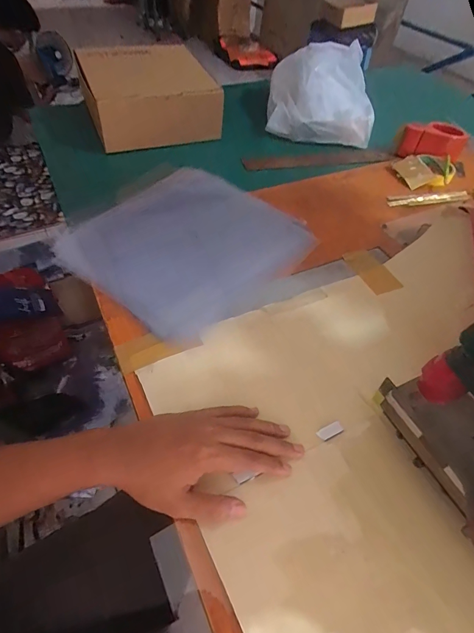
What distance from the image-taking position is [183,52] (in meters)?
0.97

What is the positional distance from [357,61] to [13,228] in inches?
69.97

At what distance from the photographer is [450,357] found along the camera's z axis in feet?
1.03

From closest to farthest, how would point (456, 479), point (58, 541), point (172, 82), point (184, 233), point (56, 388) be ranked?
point (456, 479) → point (58, 541) → point (184, 233) → point (172, 82) → point (56, 388)

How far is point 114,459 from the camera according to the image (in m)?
0.34

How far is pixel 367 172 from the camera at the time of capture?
0.80m

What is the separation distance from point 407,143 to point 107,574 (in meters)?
0.97

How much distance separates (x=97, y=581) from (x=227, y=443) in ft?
0.93

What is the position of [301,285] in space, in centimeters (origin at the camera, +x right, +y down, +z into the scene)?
(9.8, -4.7, 56.0)

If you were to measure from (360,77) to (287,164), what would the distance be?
29.7 centimetres

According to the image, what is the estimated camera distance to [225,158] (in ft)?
2.78

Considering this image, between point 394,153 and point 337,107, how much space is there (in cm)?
18.4

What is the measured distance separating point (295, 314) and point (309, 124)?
1.774 ft

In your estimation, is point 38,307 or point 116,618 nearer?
point 116,618

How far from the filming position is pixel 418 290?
1.831 ft

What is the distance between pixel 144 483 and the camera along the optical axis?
1.093 ft

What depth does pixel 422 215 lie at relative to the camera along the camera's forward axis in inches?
27.56

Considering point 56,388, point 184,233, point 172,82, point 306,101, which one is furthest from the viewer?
point 56,388

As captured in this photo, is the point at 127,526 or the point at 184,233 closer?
the point at 127,526

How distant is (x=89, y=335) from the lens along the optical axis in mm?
1444

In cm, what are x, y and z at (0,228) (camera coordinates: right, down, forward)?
(-120.9, -44.8, 190.3)

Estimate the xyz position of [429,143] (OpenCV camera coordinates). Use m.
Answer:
(0.426, -0.383, 0.823)

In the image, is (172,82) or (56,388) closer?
(172,82)
